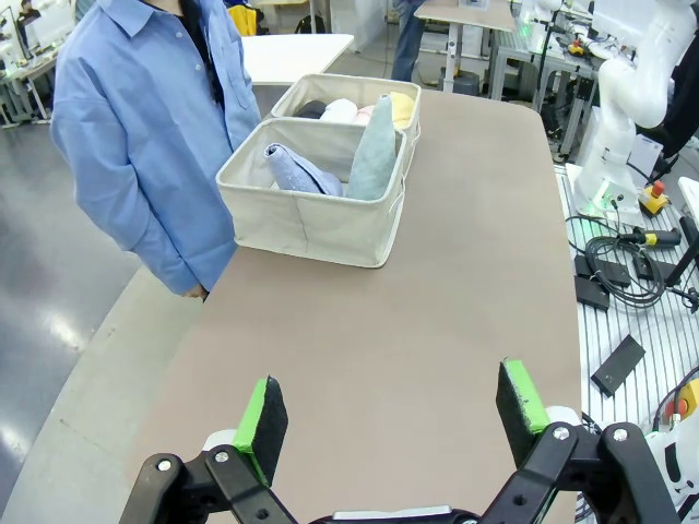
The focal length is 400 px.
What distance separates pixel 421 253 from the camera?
0.668 meters

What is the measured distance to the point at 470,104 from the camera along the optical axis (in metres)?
1.036

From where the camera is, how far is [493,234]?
69.6 cm

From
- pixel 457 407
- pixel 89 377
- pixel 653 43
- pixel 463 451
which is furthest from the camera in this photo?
pixel 89 377

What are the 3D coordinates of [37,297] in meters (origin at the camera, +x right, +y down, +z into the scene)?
(-1.754, 0.175, 1.753)

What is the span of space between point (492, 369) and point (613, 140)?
2.371 ft

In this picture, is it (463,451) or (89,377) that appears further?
(89,377)

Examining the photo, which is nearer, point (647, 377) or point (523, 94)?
point (647, 377)

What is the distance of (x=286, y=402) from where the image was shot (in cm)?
50.3

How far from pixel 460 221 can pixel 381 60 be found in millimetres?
3288

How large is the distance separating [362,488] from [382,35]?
14.482ft

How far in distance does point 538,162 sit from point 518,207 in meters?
0.206

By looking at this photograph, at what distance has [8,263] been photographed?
193.9 cm

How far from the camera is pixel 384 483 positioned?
1.413ft

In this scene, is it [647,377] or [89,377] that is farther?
[89,377]

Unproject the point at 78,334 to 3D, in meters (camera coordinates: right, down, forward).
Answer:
(-1.310, 0.331, 1.597)

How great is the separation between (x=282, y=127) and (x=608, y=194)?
0.857m

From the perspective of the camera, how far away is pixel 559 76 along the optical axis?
2465mm

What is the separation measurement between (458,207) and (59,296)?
2070 mm

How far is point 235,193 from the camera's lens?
0.598m

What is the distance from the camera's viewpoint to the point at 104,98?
21.15 inches

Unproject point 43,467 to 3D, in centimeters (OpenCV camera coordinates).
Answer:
(-127.3, 84.2, 114.2)

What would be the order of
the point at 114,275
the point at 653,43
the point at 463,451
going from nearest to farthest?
1. the point at 463,451
2. the point at 653,43
3. the point at 114,275
